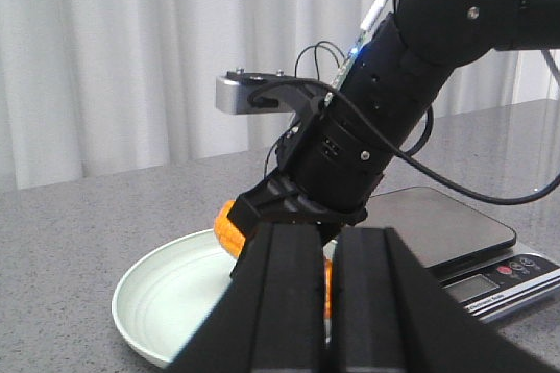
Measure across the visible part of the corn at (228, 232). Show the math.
Real span ≈ 4.1 cm
Opposite edges: (221, 207), (237, 259)
Apparent span = sqrt((237 - 221)^2 + (259 - 207)^2) = 54 px
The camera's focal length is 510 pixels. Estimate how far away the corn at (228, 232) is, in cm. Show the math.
Depth = focal length * real span / apparent span = 510 * 4.1 / 54 = 38.7 cm
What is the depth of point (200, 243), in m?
0.48
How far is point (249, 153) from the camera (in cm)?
81.3
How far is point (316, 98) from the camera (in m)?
0.32
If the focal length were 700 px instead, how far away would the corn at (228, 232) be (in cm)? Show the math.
Depth = focal length * real span / apparent span = 700 * 4.1 / 54 = 53.1 cm
